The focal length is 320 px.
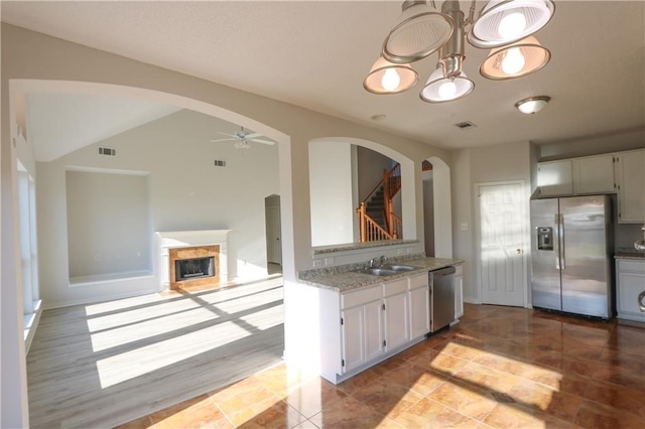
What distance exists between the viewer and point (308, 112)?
11.2 ft

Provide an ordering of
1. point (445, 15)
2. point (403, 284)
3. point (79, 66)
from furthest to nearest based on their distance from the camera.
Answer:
point (403, 284) > point (79, 66) > point (445, 15)

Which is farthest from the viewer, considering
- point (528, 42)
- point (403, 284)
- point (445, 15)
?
point (403, 284)

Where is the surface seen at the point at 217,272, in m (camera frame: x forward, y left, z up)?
(7.89, 2.63, -1.45)

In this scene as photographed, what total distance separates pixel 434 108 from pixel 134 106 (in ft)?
14.2

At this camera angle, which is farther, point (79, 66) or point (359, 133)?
point (359, 133)

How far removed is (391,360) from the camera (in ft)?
10.8

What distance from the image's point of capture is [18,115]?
11.1 feet

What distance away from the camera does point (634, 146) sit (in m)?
4.62

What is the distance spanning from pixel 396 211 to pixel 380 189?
2.64 feet

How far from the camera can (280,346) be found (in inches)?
146

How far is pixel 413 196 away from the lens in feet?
15.5

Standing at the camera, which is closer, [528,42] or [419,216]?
[528,42]

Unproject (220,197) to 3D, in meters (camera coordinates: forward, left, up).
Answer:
(8.01, 2.59, 0.42)

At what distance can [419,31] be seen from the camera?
4.24ft

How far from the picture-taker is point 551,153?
5328 mm

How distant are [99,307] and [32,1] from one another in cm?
551

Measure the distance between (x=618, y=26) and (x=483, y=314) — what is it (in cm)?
388

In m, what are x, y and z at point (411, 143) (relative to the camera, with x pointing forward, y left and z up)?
(4.76, -1.34, 1.07)

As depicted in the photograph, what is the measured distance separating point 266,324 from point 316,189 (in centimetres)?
491

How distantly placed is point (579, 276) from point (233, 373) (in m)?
4.77

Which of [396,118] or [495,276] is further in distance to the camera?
[495,276]

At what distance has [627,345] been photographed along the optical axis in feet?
11.5
